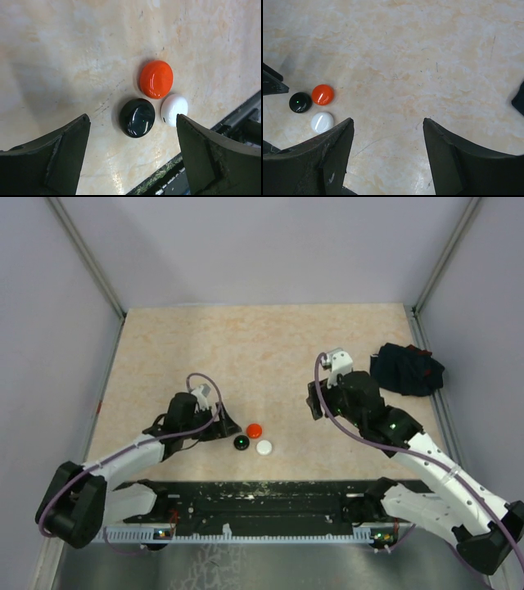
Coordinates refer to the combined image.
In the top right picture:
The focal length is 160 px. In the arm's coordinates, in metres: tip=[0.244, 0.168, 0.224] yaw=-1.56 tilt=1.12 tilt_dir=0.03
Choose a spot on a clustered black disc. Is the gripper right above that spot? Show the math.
Clustered black disc: pixel (301, 101)
Spot straight below the gripper: (394, 130)
Error right in the image: about -0.206 m
Error up in the image: about 0.060 m
Image right, in the arm's axes = (cos(yaw), sin(yaw)) = (cos(-1.56), sin(-1.56)) = (0.011, -1.000)
Image up, in the arm's axes = (-sin(yaw), cos(yaw)) = (1.000, 0.011)
Move = error right * image right + error up * image up = -0.206 * (0.011, -1.000) + 0.060 * (1.000, 0.011) = (0.058, 0.207) m
New position = tip + move = (0.244, 0.168) + (0.058, 0.207) = (0.302, 0.375) m
Distance to move = sqrt(0.058^2 + 0.207^2) = 0.215 m
Lined up (within 0.02 m)? 0.215 >= 0.02, so no
